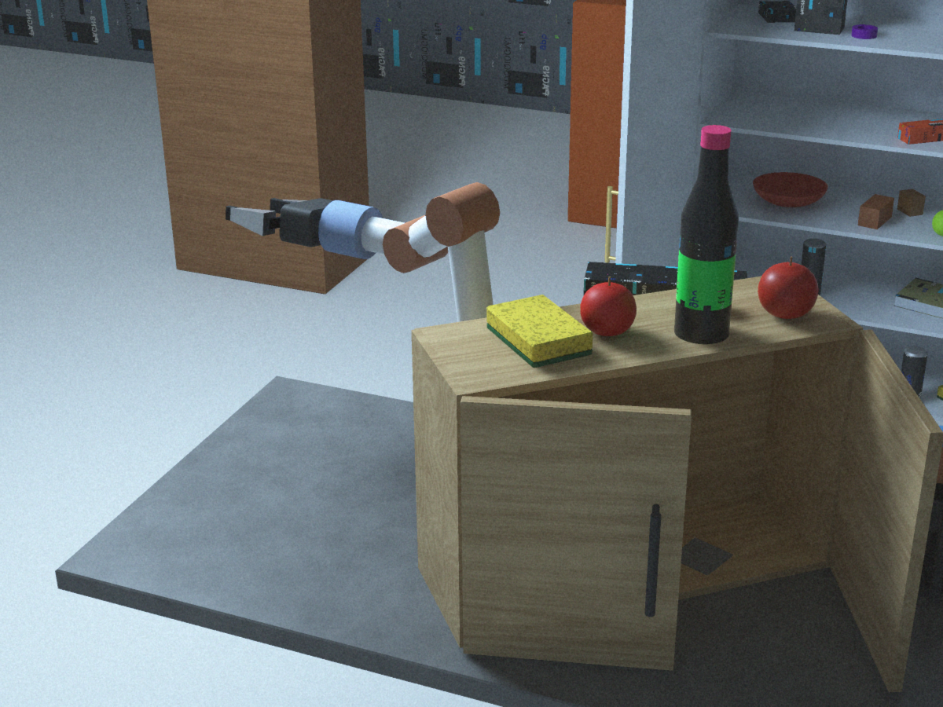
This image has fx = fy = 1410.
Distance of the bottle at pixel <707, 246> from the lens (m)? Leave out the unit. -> 1.48
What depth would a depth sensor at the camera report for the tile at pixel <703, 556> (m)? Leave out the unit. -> 1.70
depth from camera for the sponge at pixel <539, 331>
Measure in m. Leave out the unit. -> 1.50
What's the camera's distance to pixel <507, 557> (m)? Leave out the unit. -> 1.49
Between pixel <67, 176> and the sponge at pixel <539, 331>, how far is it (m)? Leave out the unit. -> 3.70
